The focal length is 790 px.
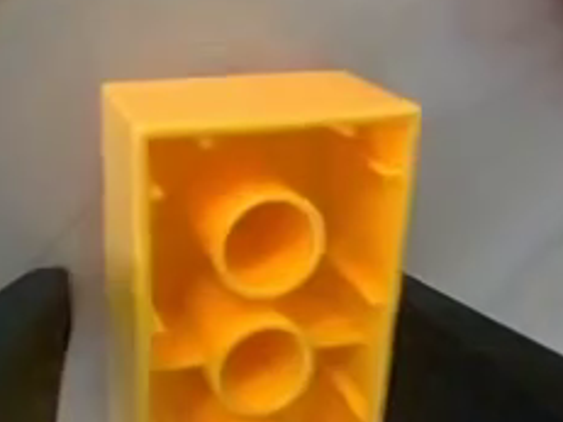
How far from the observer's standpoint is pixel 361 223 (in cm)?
9.6

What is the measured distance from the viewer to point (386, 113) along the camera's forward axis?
90 mm

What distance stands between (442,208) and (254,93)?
1.76 inches

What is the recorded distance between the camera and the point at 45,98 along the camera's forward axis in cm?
9.8

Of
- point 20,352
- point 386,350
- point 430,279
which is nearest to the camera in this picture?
point 20,352

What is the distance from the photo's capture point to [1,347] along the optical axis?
0.076 meters

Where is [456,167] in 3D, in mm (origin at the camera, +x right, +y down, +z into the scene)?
(26, -7, 126)

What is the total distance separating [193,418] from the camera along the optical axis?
0.099 meters

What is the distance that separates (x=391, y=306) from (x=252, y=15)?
0.041 meters

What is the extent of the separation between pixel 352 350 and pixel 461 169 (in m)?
0.040

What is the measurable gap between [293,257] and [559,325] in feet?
0.240

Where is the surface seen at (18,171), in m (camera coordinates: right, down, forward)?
(-0.035, -0.005, 0.101)

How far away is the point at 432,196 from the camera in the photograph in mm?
127

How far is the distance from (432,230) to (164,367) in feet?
0.179

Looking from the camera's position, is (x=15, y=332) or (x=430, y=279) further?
(x=430, y=279)

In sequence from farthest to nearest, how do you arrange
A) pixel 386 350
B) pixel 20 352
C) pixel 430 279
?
pixel 430 279 > pixel 386 350 > pixel 20 352

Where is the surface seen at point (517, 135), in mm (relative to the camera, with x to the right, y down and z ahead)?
(36, -12, 128)

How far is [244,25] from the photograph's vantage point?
104mm

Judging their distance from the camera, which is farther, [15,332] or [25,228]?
[25,228]

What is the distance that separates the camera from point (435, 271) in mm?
133

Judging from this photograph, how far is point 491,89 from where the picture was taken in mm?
123
